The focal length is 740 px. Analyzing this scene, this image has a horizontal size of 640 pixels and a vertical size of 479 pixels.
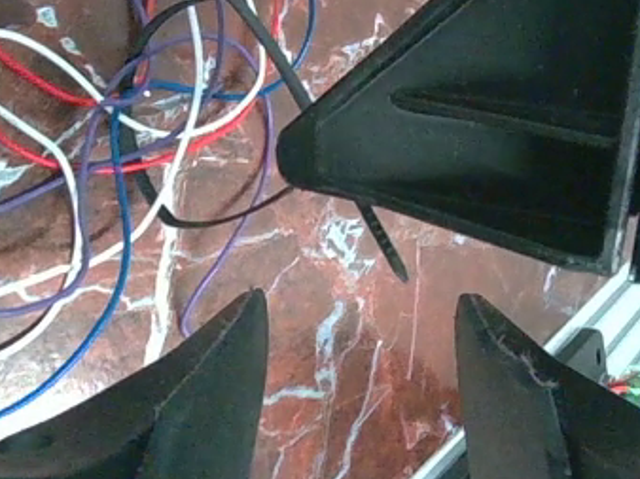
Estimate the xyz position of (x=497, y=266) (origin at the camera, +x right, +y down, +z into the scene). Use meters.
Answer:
(0.089, 0.013, 0.370)

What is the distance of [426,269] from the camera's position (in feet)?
1.076

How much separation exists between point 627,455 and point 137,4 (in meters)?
0.193

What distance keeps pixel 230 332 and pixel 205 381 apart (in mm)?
21

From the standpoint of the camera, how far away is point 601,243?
0.423 ft

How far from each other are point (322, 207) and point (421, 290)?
2.88 inches

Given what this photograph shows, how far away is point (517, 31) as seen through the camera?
13.4cm

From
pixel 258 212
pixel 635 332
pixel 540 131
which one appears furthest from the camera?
pixel 635 332

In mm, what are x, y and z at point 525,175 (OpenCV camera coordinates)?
(40, -13, 143)

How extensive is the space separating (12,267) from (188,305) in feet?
0.188

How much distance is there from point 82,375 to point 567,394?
0.515ft

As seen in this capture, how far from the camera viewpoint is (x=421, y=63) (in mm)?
145

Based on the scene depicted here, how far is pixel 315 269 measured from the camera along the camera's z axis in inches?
10.93

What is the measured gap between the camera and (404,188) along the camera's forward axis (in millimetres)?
157

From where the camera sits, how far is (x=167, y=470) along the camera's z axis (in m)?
0.075

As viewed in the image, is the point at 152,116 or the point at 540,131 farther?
the point at 152,116

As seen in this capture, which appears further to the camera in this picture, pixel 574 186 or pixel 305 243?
pixel 305 243

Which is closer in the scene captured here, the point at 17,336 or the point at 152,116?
the point at 17,336

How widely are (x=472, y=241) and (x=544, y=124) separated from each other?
0.225 meters

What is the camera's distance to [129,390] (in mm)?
97

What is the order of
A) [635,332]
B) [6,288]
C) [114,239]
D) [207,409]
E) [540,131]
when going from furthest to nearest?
[635,332], [114,239], [6,288], [540,131], [207,409]

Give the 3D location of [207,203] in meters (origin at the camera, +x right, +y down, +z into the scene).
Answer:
(-0.036, -0.012, 0.241)

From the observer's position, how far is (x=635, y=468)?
0.061 m
